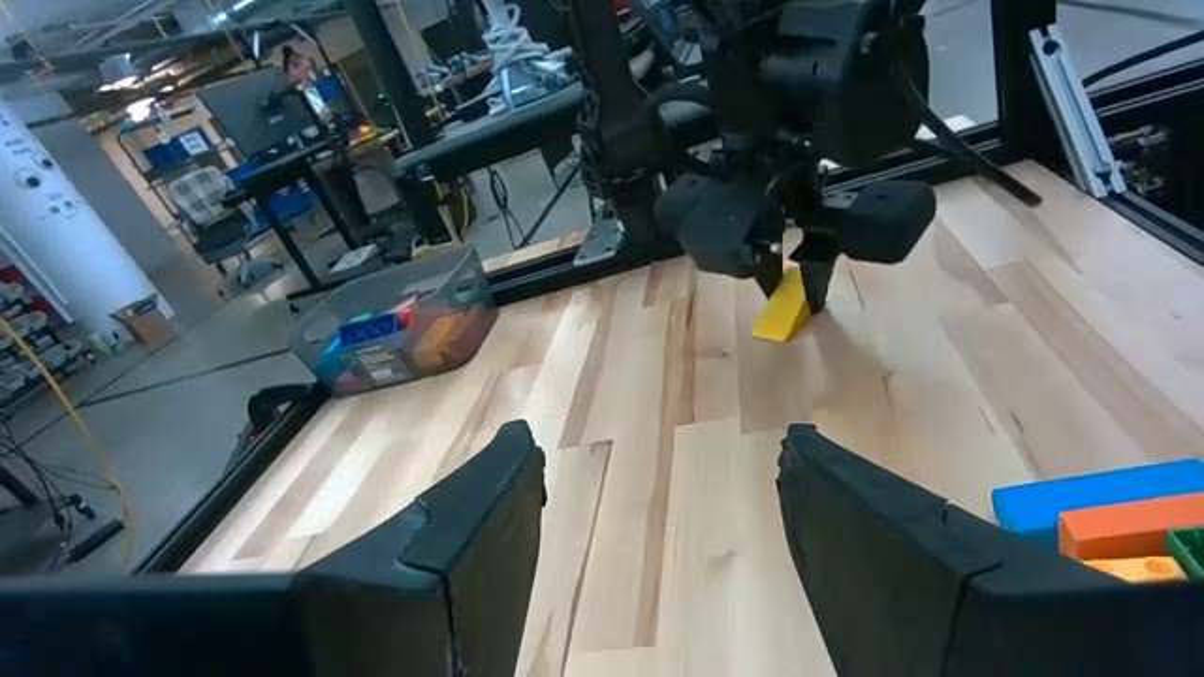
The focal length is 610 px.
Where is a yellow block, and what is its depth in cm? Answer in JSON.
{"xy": [779, 322], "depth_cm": 44.9}
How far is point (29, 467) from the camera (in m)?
2.787
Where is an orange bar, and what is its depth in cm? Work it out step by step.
Position in the image: (1105, 533)
Edges: (1128, 502), (1136, 556)
Size in pixels = √((1136 - 1128)² + (556 - 502)²) = 55 px
Real size ≈ 2.0 cm
Depth = focal length × real size / size in pixels = 610 × 2.0 / 55 = 22.2 cm
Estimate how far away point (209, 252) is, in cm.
482.6
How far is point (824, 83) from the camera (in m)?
0.287
